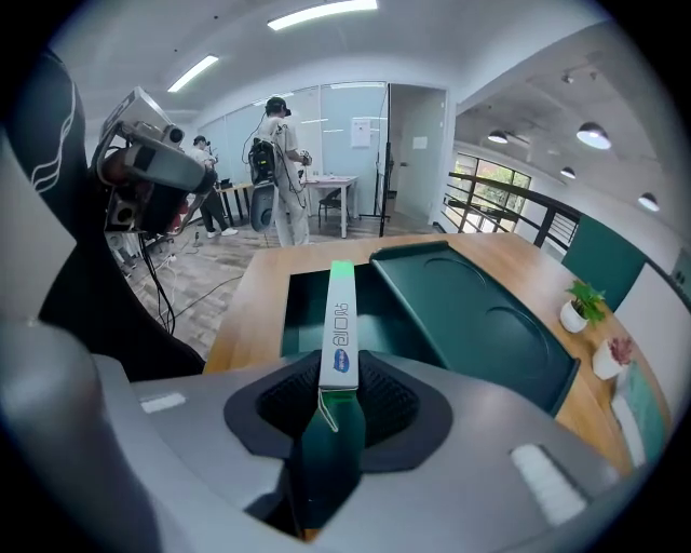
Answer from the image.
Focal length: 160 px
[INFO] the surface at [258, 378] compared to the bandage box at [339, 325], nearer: the surface at [258, 378]
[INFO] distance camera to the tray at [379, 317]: 8.0 inches
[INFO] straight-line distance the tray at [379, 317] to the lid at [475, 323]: 4.4 inches
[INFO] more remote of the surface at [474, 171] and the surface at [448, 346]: the surface at [474, 171]
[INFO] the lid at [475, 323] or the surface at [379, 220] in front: the lid at [475, 323]
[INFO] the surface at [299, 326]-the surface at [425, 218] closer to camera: the surface at [299, 326]
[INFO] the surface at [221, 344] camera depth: 7.2 inches
